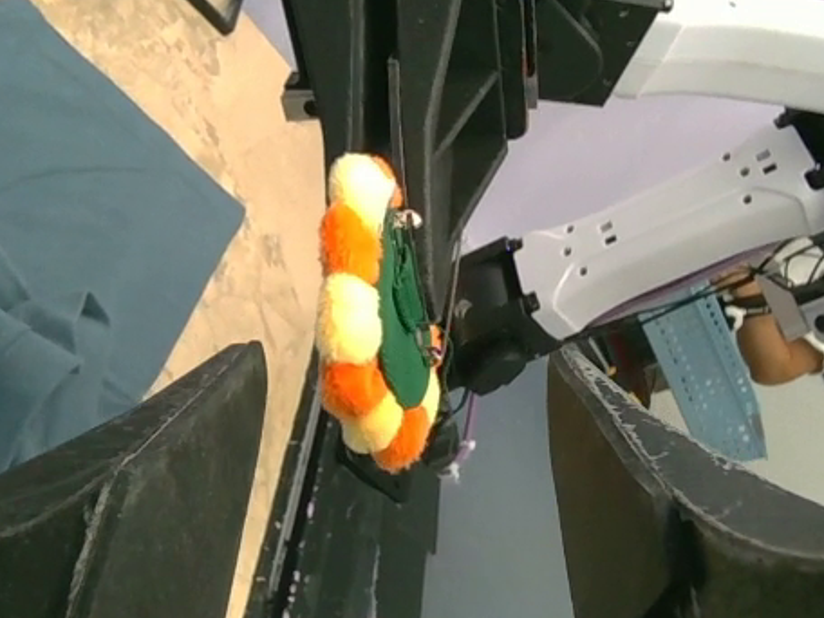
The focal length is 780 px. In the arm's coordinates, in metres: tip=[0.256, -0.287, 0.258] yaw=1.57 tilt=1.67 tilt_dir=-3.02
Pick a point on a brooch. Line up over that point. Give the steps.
Brooch: pixel (364, 311)
Spot straight below the gripper: (388, 370)
Gap right in the picture ≈ -0.013 m
Gap up in the picture ≈ 0.002 m
Picture right, in the arm's axes = (cos(yaw), sin(yaw)) = (cos(1.57), sin(1.57)) = (0.001, 1.000)
Picture up, in the arm's axes = (-sin(yaw), cos(yaw)) = (-1.000, 0.001)
Move = gap right · picture right + gap up · picture up = -0.013 · (0.001, 1.000) + 0.002 · (-1.000, 0.001) = (-0.002, -0.013) m
New position = tip + move = (0.256, -0.287) + (-0.002, -0.013) = (0.254, -0.300) m
Length of the move = √((-0.002)² + (-0.013)²) = 0.013 m
Lined up already (within 0.02 m)? 0.013 < 0.02, so yes
